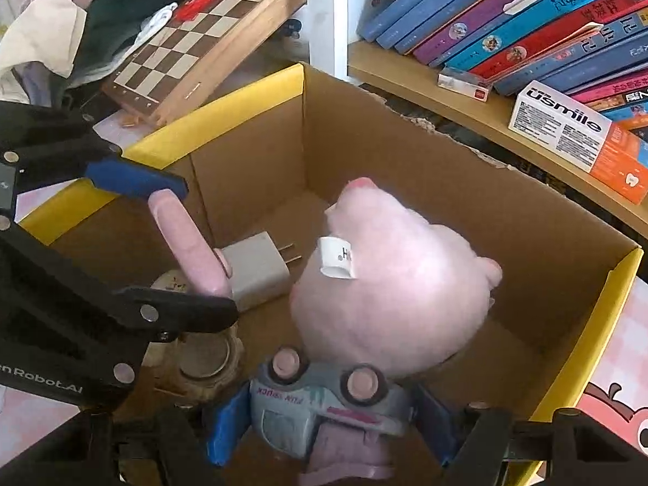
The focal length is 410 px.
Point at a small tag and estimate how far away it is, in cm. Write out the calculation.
Location: (338, 256)
Endpoints: (331, 236), (337, 278)
Size in pixels = sqrt((337 - 331)^2 + (278 - 236)^2) = 42 px
Physical size: about 1.6 cm
Distance from the camera = focal length * physical size / size in pixels = 410 * 1.6 / 42 = 15.6 cm
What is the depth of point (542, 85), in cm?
31.7
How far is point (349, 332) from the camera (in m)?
0.150
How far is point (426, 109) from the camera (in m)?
0.396
